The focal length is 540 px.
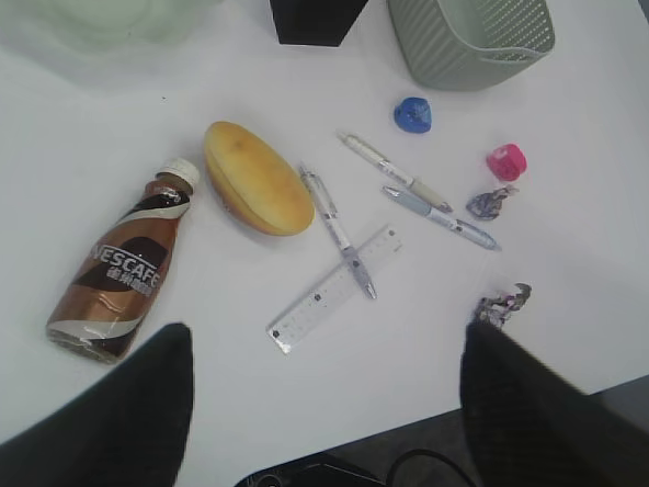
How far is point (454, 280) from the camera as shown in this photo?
0.555m

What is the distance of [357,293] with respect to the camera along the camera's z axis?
1.666 feet

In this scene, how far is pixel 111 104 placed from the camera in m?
0.469

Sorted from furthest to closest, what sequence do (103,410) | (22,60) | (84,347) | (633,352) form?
(633,352) → (22,60) → (84,347) → (103,410)

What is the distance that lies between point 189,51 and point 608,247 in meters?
0.526

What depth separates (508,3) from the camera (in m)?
0.652

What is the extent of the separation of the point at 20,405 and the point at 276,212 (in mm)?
229

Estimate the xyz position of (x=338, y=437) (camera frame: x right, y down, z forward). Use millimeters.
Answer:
(11, 163, 464)

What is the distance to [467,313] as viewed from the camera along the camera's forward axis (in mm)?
549

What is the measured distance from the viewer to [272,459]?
1.440 feet

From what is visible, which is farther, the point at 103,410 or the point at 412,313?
the point at 412,313

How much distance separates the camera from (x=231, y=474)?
425 mm

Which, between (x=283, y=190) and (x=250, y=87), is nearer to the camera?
(x=283, y=190)

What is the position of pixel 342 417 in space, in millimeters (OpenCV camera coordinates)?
(15, 148, 470)

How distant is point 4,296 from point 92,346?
92 mm

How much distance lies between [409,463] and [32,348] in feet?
3.813

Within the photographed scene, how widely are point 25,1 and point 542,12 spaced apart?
1.740 feet

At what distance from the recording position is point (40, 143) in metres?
0.437

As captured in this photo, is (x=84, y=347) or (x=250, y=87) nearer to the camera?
(x=84, y=347)

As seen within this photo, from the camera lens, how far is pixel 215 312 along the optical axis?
0.453 m

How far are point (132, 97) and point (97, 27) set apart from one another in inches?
2.81

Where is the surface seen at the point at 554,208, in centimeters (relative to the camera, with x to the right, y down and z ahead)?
(27.0, -4.1, 63.8)

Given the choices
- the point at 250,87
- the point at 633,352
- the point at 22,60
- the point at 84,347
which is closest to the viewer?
the point at 84,347
